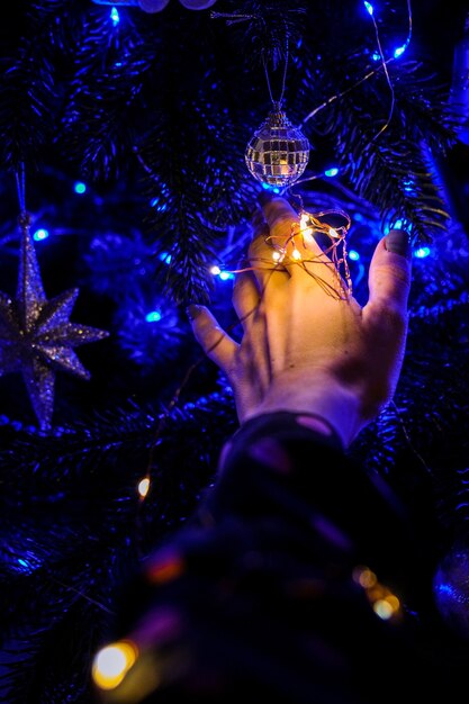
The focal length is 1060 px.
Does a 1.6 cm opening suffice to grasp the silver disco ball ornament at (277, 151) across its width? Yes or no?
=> No
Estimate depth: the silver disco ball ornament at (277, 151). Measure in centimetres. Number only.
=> 53.7
